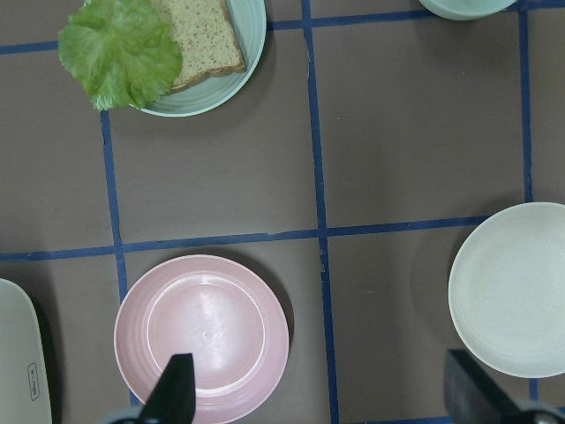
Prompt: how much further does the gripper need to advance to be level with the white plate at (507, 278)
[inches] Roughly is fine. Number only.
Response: 13

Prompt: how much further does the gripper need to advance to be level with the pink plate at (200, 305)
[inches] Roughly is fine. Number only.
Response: 13

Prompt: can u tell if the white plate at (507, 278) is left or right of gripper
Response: right

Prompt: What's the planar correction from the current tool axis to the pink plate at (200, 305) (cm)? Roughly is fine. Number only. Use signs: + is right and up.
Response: [-12, -9]

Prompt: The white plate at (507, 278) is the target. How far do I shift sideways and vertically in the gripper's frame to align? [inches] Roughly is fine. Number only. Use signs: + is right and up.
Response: [10, -2]

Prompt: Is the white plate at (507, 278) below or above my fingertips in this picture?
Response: above

